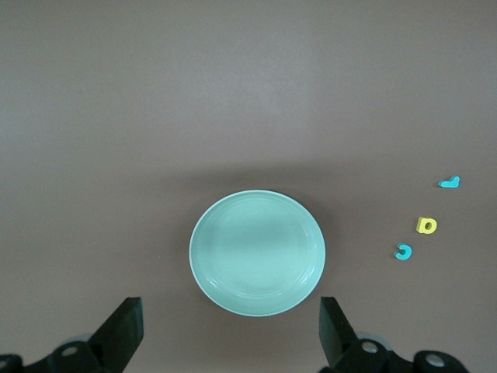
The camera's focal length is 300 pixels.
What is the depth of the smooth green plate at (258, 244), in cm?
43.3
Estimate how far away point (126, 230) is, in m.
0.46
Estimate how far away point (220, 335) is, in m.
0.49
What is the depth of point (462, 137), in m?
0.42
